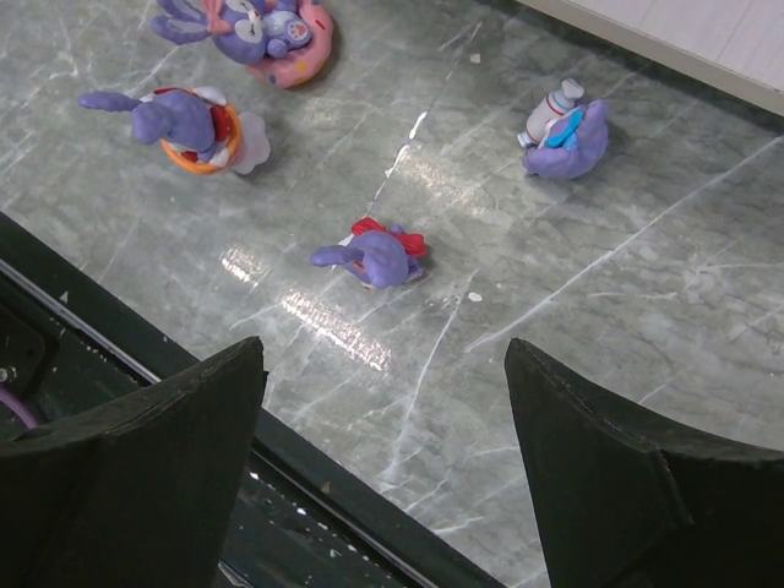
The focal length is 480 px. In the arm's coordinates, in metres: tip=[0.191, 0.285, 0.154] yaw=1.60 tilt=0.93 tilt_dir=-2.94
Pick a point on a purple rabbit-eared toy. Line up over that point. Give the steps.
Purple rabbit-eared toy: at (249, 31)
Going straight down, the gripper lands at: (449, 331)
Gap right in the image ≈ -0.106 m
Gap up in the image ≈ 0.169 m
Image right, in the arm's axes = (cos(yaw), sin(yaw)) = (cos(1.60), sin(1.60)) = (-0.029, 1.000)
Image up, in the arm's axes = (-sin(yaw), cos(yaw)) = (-1.000, -0.029)
Move = gap right × image right + gap up × image up = -0.106 × (-0.029, 1.000) + 0.169 × (-1.000, -0.029) = (-0.166, -0.111) m
New position = tip + move = (0.191, 0.285) + (-0.166, -0.111) = (0.025, 0.174) m
Distance to move = √((-0.166)² + (-0.111)²) = 0.200 m
Lined up before the move (within 0.02 m)? 0.200 ≥ 0.02, so no
